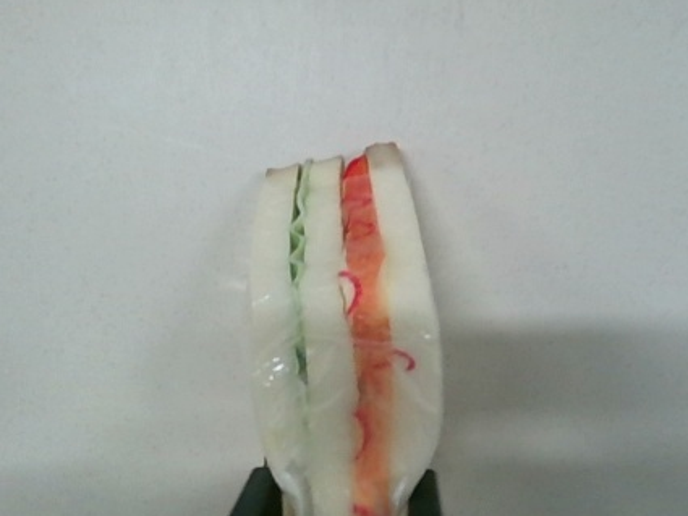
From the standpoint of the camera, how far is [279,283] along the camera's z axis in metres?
0.164

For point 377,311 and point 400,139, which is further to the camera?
point 400,139

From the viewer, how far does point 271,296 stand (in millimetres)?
162

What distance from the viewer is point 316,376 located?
150 millimetres

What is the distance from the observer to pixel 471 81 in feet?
0.708

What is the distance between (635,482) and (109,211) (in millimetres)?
213

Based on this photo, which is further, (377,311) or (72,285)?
(72,285)

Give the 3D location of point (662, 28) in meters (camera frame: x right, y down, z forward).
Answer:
(0.109, -0.078, 0.211)

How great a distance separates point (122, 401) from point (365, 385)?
0.392 feet

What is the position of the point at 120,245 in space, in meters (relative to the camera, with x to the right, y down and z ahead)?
(-0.077, -0.004, 0.226)

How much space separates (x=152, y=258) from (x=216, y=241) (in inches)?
0.90

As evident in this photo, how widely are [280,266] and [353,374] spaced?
0.121 feet

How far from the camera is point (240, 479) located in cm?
22.8

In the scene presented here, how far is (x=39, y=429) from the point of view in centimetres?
23.1

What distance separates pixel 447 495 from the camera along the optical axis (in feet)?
0.731

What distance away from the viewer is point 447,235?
21.9 centimetres

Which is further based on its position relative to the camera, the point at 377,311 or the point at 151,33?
the point at 151,33

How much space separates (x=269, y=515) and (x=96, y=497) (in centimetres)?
12.2

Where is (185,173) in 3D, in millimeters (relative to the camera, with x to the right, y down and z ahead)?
(-54, -29, 224)

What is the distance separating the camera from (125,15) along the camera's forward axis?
22.2 centimetres

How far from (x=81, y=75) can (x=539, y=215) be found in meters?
0.164
